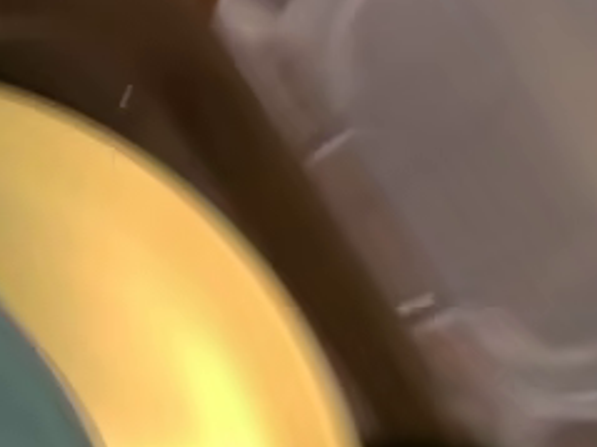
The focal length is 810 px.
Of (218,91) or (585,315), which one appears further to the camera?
(585,315)

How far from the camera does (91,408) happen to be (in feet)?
0.492

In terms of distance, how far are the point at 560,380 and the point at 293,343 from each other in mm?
68

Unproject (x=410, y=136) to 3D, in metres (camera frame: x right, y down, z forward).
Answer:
(0.023, -0.019, 0.190)

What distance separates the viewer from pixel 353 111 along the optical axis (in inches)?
7.33

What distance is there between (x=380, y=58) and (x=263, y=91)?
29 millimetres

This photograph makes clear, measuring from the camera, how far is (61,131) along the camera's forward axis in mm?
146

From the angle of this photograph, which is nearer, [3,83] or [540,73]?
[3,83]

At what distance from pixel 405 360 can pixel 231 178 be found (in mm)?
54

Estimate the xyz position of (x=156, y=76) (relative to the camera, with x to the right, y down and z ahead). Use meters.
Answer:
(-0.030, -0.031, 0.172)

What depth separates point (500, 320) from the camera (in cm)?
18.8

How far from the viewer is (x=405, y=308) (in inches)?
7.14

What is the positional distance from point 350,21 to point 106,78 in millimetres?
57

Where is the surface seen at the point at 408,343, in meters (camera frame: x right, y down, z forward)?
(0.022, 0.026, 0.180)

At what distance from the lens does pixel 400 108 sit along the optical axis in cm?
19.1

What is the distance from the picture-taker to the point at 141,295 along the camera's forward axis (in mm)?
152

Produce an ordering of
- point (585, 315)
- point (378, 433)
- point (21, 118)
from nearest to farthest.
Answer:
point (21, 118), point (378, 433), point (585, 315)

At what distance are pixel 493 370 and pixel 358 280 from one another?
0.035m

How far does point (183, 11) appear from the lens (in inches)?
7.00

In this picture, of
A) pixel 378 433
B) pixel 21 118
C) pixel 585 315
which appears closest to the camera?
pixel 21 118

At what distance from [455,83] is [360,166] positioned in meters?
0.032

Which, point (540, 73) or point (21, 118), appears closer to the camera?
point (21, 118)

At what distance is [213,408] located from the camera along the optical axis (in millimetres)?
154
